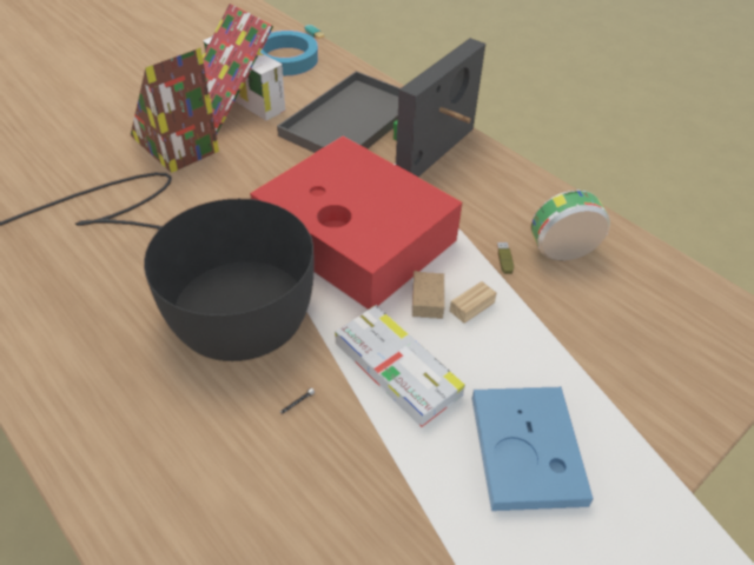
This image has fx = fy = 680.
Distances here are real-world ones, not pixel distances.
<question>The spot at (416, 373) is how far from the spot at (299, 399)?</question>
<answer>roughly 4.6 inches</answer>
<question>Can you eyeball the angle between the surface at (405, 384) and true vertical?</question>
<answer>roughly 90 degrees</answer>
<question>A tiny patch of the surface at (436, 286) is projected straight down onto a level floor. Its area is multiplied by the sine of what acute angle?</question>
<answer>roughly 90 degrees</answer>
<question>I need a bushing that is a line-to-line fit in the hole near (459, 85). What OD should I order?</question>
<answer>roughly 1.9 inches</answer>
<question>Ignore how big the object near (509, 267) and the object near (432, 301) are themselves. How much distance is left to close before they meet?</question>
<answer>roughly 2.9 inches</answer>
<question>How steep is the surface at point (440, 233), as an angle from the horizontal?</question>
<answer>roughly 90 degrees</answer>
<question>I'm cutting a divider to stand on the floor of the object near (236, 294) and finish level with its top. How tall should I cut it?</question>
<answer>roughly 3.4 inches</answer>
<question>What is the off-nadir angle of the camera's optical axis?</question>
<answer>roughly 43 degrees</answer>
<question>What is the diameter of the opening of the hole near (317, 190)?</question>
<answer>roughly 0.8 inches</answer>
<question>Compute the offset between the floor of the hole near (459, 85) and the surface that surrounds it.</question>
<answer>roughly 0.3 inches</answer>
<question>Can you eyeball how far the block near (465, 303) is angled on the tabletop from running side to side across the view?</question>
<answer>roughly 40 degrees</answer>
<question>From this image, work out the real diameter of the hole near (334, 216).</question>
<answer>roughly 1.6 inches</answer>
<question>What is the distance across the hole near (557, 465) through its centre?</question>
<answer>roughly 0.6 inches</answer>
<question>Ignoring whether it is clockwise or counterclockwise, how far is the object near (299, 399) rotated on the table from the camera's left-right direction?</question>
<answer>roughly 41 degrees</answer>
